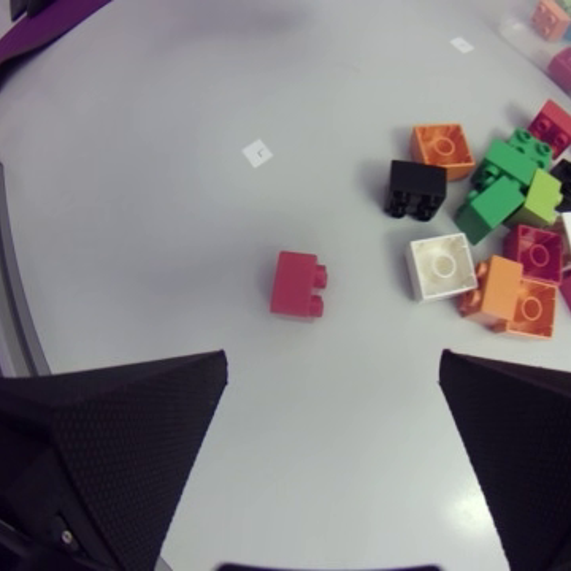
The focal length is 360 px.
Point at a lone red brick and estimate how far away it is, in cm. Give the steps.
Position in the image: (300, 284)
Edge pixels: (295, 316), (302, 253)
Span in pixels = sqrt((302 - 295)^2 + (316 - 253)^2) = 63 px
Physical span ≈ 3.1 cm
Distance = focal length * physical span / span in pixels = 360 * 3.1 / 63 = 17.7 cm
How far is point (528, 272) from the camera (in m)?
0.194
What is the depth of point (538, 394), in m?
0.058
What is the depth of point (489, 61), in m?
0.251
